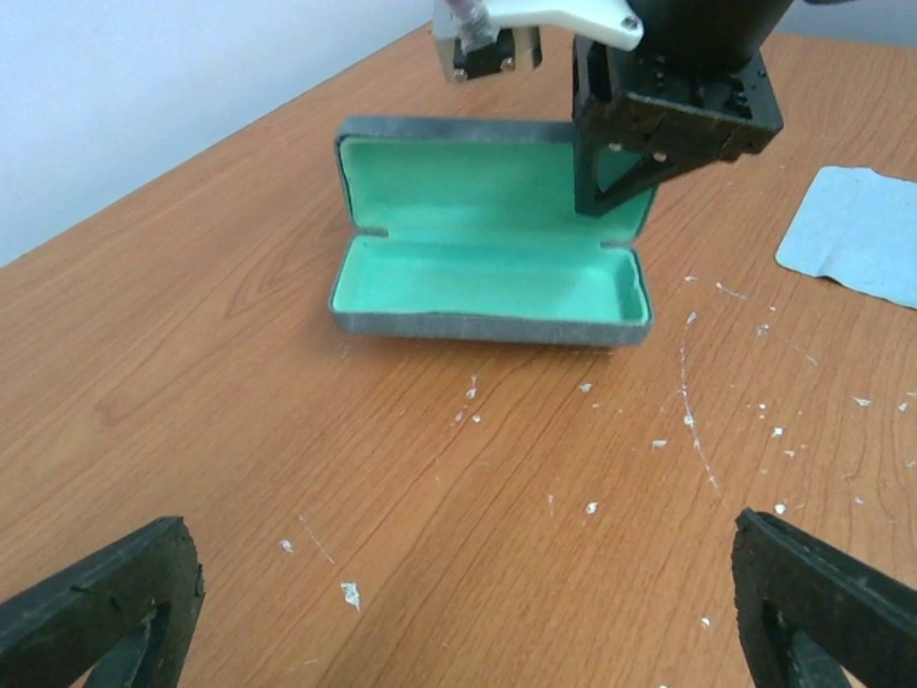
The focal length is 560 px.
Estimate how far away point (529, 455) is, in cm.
26.9
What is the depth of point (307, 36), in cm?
60.0
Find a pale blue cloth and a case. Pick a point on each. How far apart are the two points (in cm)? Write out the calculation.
Pale blue cloth: pixel (851, 235), depth: about 35.7 cm
Case: pixel (473, 247), depth: about 32.5 cm
Difference across the image: about 24.6 cm
Depth difference = 35.7 - 32.5 = 3.2 cm
Straight-line distance = sqrt(difference across the image^2 + depth difference^2) = sqrt(24.6^2 + 3.2^2) = 24.8 cm
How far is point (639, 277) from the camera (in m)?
0.299
